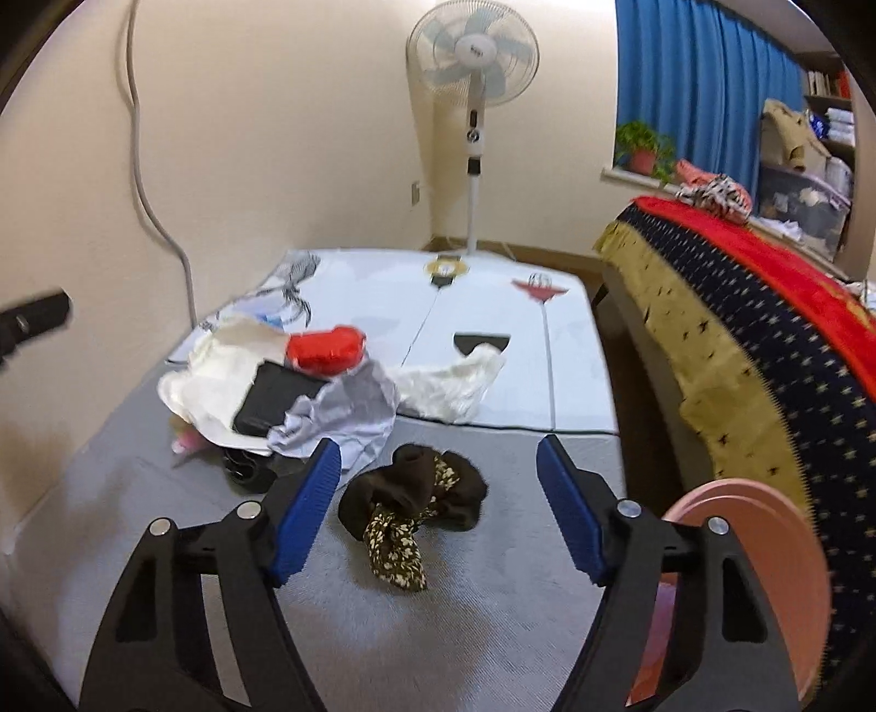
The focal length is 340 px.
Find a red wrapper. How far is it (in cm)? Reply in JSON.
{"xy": [326, 351], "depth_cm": 28.3}
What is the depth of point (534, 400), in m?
0.264
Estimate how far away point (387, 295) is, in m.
0.418
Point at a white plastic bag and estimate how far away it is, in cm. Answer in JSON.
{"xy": [455, 384], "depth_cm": 25.0}
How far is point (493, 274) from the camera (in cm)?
45.4
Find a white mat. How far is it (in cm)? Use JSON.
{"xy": [493, 307], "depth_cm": 38.8}
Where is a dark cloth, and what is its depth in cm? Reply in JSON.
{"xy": [414, 507], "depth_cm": 15.3}
